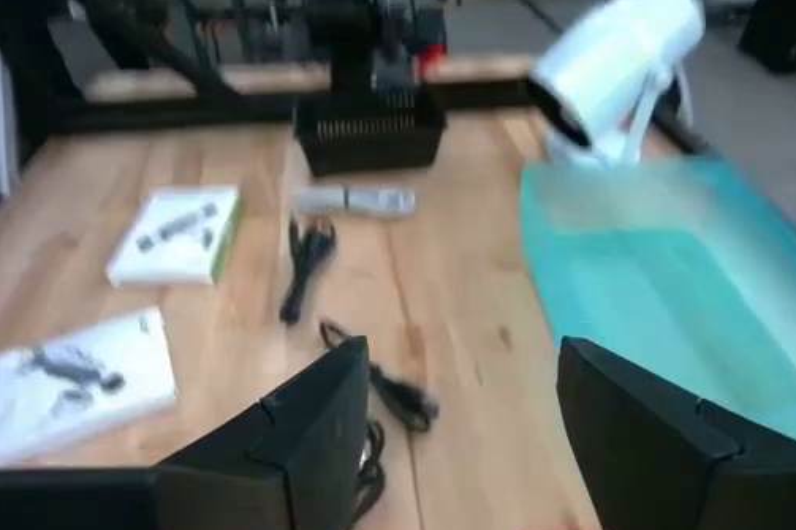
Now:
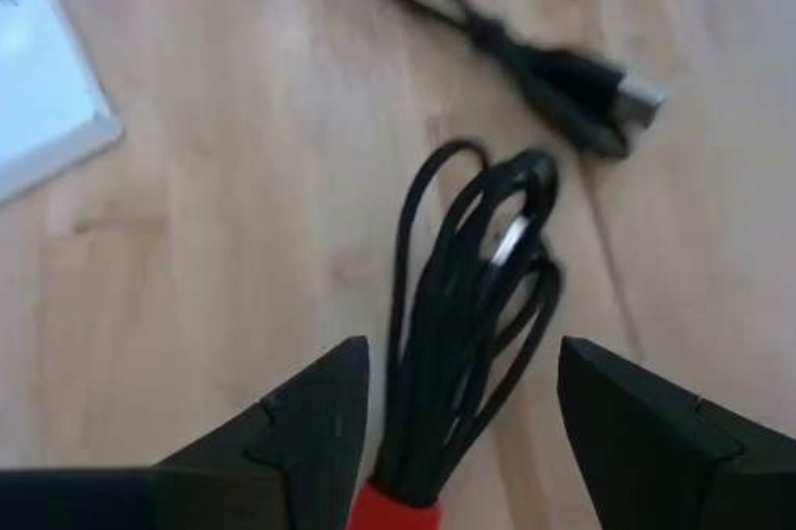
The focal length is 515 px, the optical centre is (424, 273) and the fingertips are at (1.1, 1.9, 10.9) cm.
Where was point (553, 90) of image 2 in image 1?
[394, 398]
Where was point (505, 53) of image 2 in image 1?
[377, 380]
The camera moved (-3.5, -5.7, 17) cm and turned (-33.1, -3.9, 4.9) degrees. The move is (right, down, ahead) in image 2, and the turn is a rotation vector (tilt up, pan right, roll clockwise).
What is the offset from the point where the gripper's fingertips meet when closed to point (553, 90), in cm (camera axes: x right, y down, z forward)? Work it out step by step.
Match in image 1: (394, 398)
Lens distortion: small
Corrected for the turn = (394, 398) rotated by (33.1, 3.9, -4.9) degrees = (427, 92)
Disparity in x = 427 - 553 = -126 px
Pixels from centre = 427 - 424 = 3 px
Depth = (focal length * move right - pixels from centre * move ahead) / disparity = (515 * (-3.5) - 3 * 17) / (-126) = (-1802.5 - 51) / (-126) = -1853.5 / (-126) = 14.7 cm
Right of the camera = (x - centre x) * depth / focal length = (553 - 424) * 14.7 / 515 = 3.7 cm
Down from the camera = (y - centre y) * depth / focal length = (90 - 273) * 14.7 / 515 = -5.2 cm
Offset = (right, down, depth) - fingertips = (3.7, -5.2, 14.7) - (1.1, 1.9, 10.9) = (2.6, -7.1, 3.8) cm
If I closed now, would that point be between the fingertips? no
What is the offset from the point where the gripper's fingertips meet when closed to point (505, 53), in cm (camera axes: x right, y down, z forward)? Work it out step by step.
Match in image 1: (377, 380)
Lens distortion: small
Corrected for the turn = (377, 380) rotated by (33.1, 3.9, -4.9) degrees = (408, 74)
Disparity in x = 408 - 505 = -97 px
Pixels from centre = 408 - 424 = -16 px
Depth = (focal length * move right - pixels from centre * move ahead) / disparity = (515 * (-3.5) - (-16) * 17) / (-97) = (-1802.5 - (-272)) / (-97) = -1530.5 / (-97) = 15.8 cm
Right of the camera = (x - centre x) * depth / focal length = (505 - 424) * 15.8 / 515 = 2.5 cm
Down from the camera = (y - centre y) * depth / focal length = (53 - 273) * 15.8 / 515 = -6.7 cm
Offset = (right, down, depth) - fingertips = (2.5, -6.7, 15.8) - (1.1, 1.9, 10.9) = (1.4, -8.6, 4.9) cm
If I closed now, would that point be between the fingertips? no
